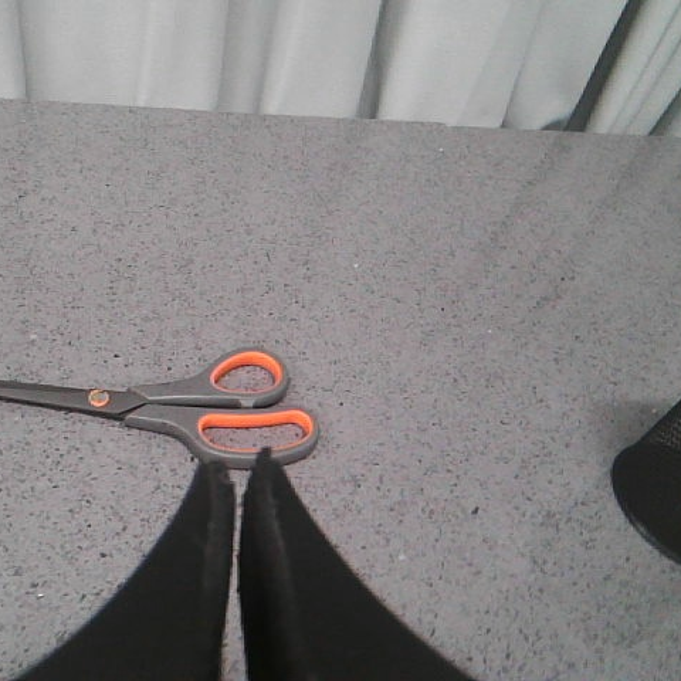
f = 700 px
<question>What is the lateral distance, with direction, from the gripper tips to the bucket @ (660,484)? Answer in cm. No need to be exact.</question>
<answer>Right by 23 cm</answer>
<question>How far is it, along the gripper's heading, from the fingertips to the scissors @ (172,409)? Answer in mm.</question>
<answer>Approximately 235 mm</answer>
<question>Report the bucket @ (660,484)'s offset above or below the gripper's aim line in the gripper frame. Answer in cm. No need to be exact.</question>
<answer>Down by 15 cm</answer>
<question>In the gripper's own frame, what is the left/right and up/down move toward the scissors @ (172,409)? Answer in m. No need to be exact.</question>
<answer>Left by 0.03 m, down by 0.11 m</answer>
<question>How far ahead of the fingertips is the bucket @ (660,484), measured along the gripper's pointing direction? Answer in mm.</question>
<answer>Approximately 223 mm</answer>
